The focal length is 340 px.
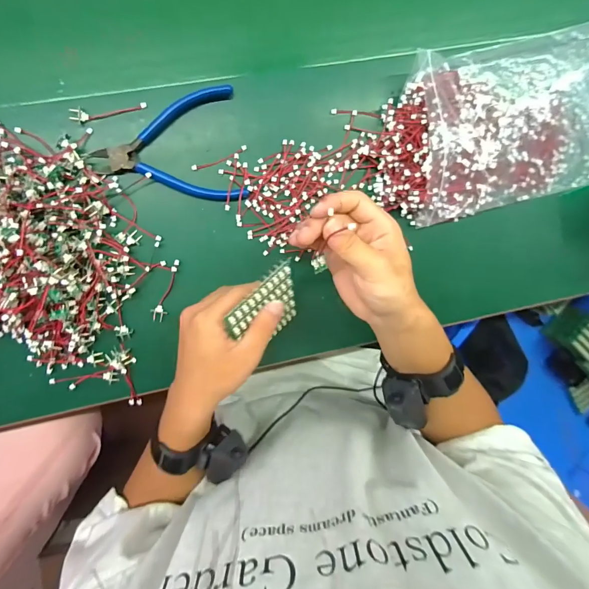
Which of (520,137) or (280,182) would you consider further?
(520,137)

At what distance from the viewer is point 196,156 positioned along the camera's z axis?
1.070 feet

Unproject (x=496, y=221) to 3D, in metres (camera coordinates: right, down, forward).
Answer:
(0.239, -0.089, 0.421)

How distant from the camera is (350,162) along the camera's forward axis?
35.5 cm

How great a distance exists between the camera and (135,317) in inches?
13.40

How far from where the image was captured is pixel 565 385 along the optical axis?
95.5 cm

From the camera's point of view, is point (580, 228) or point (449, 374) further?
point (580, 228)

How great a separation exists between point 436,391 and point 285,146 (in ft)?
0.94

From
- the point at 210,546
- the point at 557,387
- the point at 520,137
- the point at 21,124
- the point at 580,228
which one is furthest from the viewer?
the point at 557,387

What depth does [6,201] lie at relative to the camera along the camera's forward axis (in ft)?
0.90

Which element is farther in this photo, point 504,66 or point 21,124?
point 504,66

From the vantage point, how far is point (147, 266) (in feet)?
1.09

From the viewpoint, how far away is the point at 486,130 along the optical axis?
1.143ft

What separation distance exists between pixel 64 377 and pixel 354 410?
328 millimetres

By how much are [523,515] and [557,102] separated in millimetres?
407

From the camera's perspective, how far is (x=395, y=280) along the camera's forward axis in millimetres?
277

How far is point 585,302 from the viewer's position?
2.740 feet

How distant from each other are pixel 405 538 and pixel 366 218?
0.774 feet

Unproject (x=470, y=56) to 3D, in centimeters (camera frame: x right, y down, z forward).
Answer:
(17.3, -23.7, 34.5)

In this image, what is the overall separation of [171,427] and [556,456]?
3.607 ft

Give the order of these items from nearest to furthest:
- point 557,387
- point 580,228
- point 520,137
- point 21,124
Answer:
point 21,124 → point 520,137 → point 580,228 → point 557,387

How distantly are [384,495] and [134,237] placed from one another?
32.1 cm

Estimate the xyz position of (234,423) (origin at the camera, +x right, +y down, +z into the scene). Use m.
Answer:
(-0.082, 0.169, 0.453)
